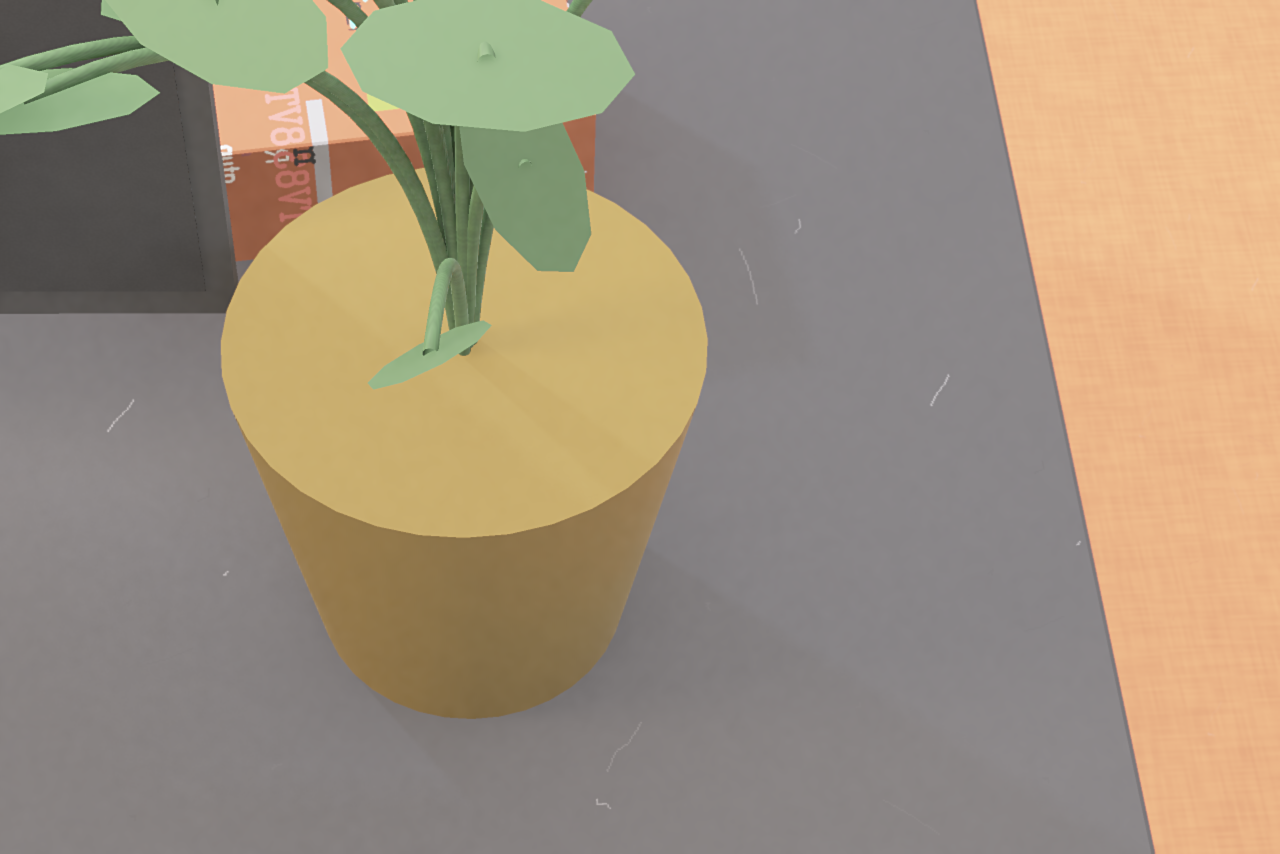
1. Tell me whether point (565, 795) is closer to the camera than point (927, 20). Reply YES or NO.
YES.
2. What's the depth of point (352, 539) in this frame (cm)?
75.6
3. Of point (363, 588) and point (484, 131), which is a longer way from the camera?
point (363, 588)
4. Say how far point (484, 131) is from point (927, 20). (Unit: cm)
42.6
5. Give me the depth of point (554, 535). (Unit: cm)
75.0
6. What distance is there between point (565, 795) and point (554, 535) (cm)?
12.1
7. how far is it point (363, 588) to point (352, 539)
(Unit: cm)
3.2
